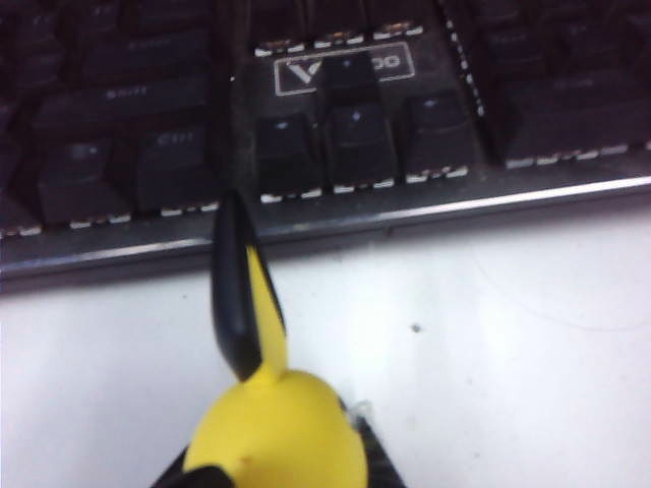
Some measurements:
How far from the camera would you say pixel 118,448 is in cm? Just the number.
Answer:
11.4
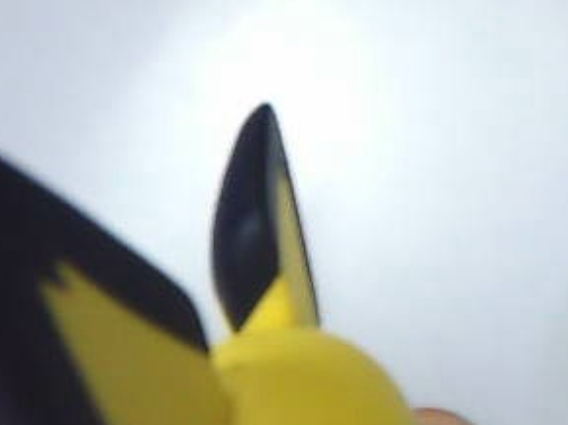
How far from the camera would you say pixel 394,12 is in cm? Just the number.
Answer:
18.7
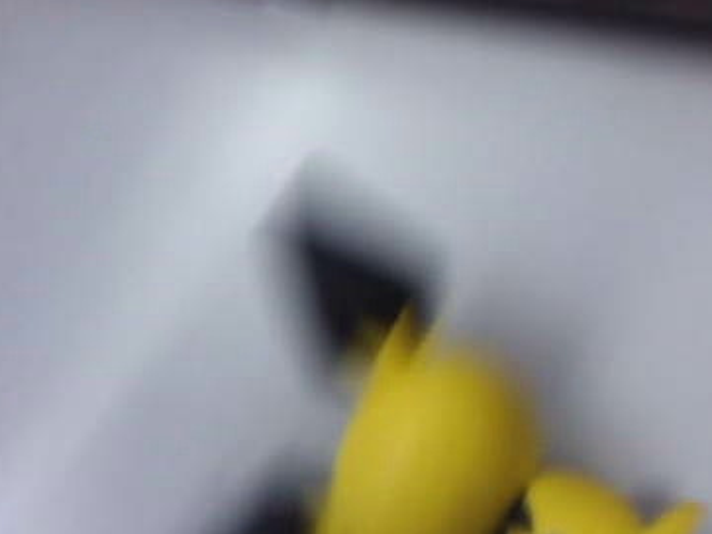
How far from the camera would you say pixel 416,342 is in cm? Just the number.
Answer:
12.8
